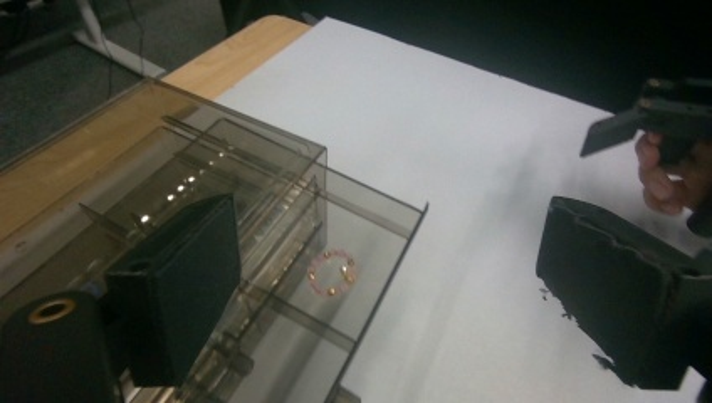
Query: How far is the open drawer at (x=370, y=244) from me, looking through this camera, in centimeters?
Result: 29.0 cm.
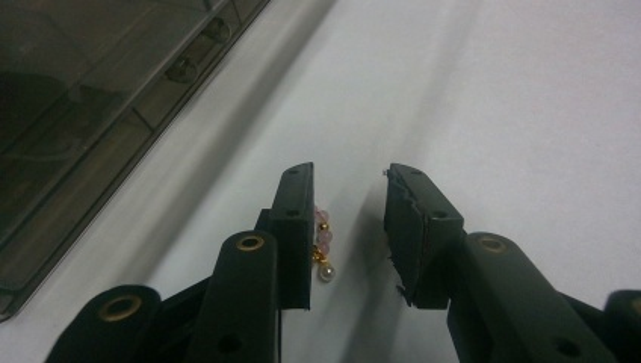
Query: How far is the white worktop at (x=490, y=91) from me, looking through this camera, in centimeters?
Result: 13.5 cm.
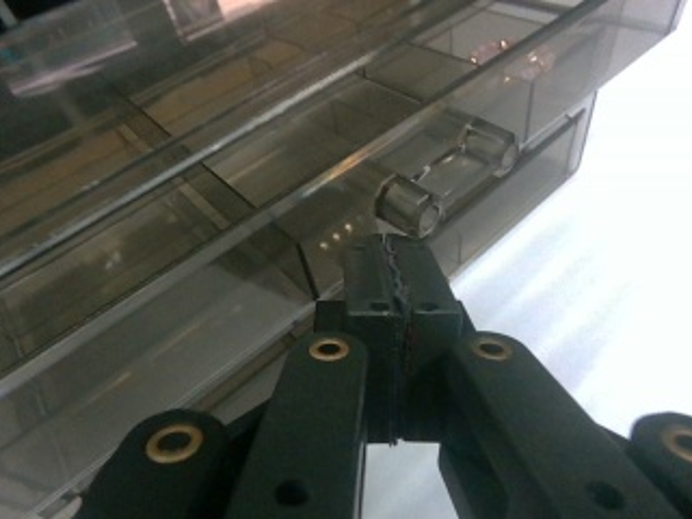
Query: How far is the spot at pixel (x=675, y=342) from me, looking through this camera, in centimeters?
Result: 16.1 cm.
